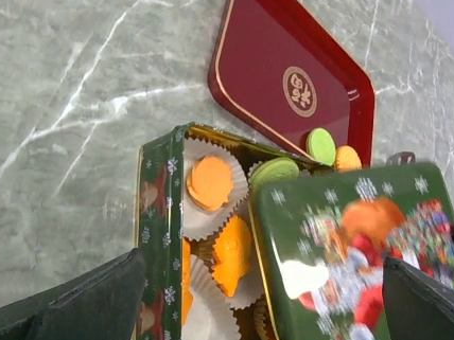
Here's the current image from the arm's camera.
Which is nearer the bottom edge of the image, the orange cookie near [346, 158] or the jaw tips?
the jaw tips
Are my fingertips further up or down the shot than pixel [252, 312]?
up
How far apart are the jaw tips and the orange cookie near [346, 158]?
346 mm
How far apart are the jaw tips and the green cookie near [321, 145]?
317 mm
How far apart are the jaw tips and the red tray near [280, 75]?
320 mm
